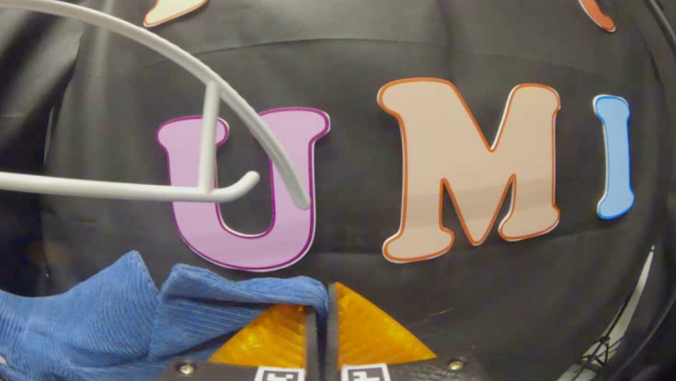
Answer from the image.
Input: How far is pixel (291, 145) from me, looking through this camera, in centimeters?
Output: 42.1 cm.
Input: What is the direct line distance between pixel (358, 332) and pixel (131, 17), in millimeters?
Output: 748 mm.
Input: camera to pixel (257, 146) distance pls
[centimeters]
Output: 44.5 cm.
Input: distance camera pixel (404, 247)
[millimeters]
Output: 444 mm.
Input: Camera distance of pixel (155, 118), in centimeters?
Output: 45.2 cm.
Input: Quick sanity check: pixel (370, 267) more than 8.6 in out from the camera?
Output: Yep.
